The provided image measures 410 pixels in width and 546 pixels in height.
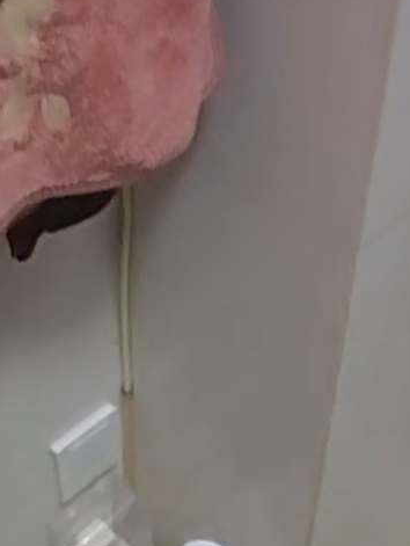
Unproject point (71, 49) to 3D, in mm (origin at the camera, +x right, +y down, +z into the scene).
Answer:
(-75, -126, 489)

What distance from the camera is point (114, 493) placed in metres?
1.038

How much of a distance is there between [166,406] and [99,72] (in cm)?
59.0

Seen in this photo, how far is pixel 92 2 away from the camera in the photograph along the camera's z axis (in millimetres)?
482

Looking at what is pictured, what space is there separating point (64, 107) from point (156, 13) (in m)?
0.080

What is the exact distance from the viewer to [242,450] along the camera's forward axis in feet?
3.552

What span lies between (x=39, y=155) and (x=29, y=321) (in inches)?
14.77

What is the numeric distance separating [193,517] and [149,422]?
14.5 centimetres

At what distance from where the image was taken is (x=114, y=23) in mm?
500

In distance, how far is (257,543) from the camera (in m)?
1.112

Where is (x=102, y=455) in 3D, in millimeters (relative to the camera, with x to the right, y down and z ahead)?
(-114, 203, 1005)

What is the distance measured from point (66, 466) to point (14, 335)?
18.1 cm

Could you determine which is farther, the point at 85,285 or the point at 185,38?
the point at 85,285

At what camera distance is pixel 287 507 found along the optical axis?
1.110 meters

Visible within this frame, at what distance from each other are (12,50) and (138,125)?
11.4 cm

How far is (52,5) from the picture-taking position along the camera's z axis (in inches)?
18.33

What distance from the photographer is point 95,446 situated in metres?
0.984

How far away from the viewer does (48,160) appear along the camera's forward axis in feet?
1.760

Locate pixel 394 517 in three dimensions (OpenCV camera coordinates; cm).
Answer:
(25.8, 33.1, 118.7)
